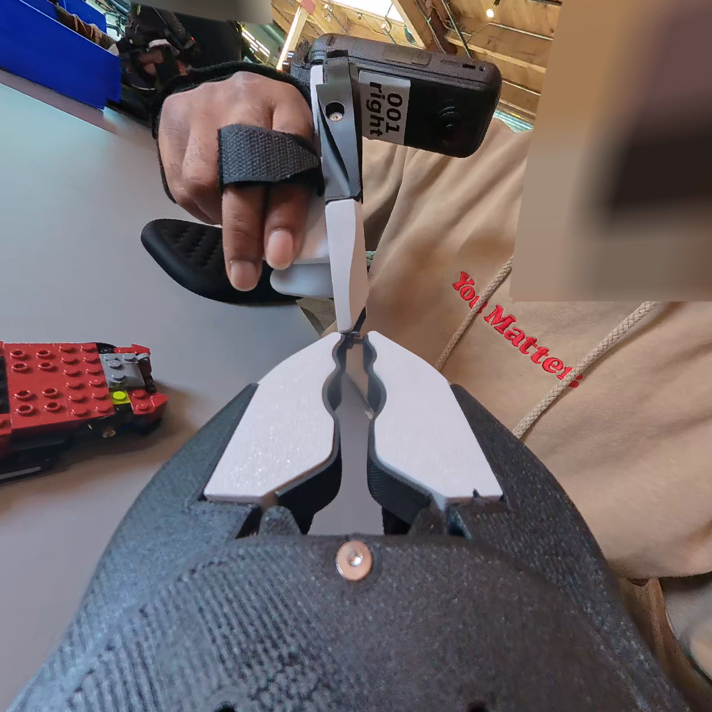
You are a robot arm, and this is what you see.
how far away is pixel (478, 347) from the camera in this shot The camera is 25 cm from pixel (478, 347).
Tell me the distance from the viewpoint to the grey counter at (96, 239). The camera is 26 cm from the grey counter at (96, 239).
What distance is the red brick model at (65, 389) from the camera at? It's 14 cm away.
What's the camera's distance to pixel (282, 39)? Roughly 468 cm from the viewpoint.
